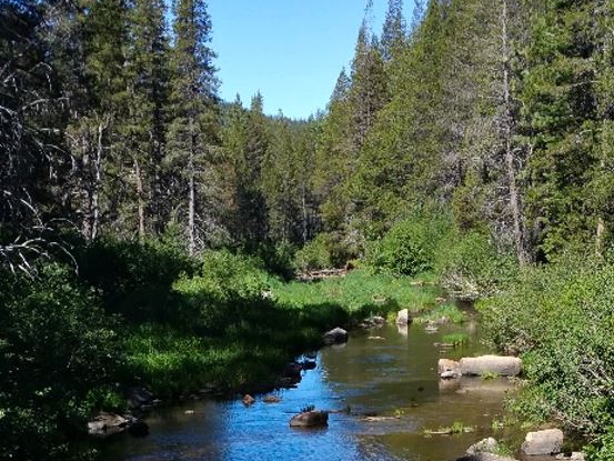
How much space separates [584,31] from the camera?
3391 cm

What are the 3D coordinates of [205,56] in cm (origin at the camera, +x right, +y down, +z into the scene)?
(-651, -1124, 5499)

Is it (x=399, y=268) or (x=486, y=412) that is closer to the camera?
(x=486, y=412)

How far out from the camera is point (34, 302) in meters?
20.3

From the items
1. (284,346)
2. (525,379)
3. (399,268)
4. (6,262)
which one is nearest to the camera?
(6,262)

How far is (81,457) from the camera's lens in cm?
1940

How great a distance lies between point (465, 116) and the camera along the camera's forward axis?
5936 cm

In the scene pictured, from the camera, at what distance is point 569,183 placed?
119 ft

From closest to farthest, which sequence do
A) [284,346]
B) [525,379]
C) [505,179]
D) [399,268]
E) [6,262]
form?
[6,262] → [525,379] → [284,346] → [505,179] → [399,268]

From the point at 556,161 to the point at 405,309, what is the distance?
12873 mm

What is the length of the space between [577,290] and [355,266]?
54.9m

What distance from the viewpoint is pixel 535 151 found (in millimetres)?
39376

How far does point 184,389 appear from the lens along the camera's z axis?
27.3m

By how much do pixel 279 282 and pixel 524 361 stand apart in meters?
27.2

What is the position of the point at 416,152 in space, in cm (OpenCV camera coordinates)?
(935, -660, 7173)

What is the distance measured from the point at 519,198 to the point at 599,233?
12378mm

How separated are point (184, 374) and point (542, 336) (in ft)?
38.3

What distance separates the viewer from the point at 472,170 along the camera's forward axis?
164 ft

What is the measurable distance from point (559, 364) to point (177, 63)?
40.6 metres

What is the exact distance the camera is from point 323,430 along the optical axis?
22.5 m

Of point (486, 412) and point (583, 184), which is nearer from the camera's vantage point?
point (486, 412)

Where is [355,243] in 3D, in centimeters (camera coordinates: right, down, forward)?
(459, 126, 7915)
